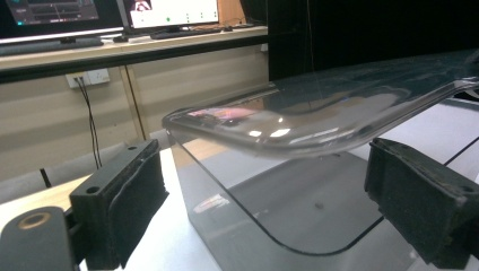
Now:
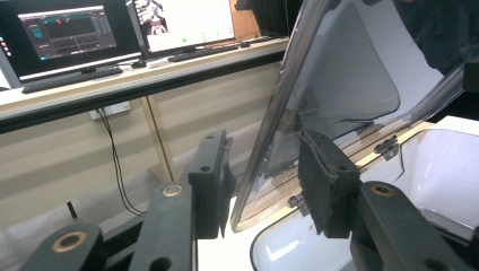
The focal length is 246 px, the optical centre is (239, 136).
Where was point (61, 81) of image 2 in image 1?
[39, 48]
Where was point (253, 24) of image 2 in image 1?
[239, 10]
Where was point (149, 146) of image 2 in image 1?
[127, 119]
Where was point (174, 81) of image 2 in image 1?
[152, 54]
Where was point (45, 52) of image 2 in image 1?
[23, 17]
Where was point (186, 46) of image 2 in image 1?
[170, 26]
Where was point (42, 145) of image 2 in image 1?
[17, 109]
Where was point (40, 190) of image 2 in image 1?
[13, 154]
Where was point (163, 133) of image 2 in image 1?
[141, 108]
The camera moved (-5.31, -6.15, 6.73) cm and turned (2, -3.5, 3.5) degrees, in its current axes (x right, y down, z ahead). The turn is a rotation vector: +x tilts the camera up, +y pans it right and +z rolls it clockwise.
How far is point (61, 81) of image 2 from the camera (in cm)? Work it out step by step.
Same point in image 1: (39, 48)
Lens distortion: small
With the camera's turn undone = (39, 48) rotated by (-2, 3.5, -3.5) degrees = (60, 73)
Parallax in y = 73 - 81 = -8 px, too small to triangulate
Estimated depth ~ 121.1 cm
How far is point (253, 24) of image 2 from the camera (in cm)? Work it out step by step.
Same point in image 1: (239, 10)
Lens distortion: small
With the camera's turn undone = (239, 10) rotated by (-2, 3.5, -3.5) degrees = (247, 20)
Parallax in x = 247 - 253 = -6 px, too small to triangulate
Estimated depth ~ 186.5 cm
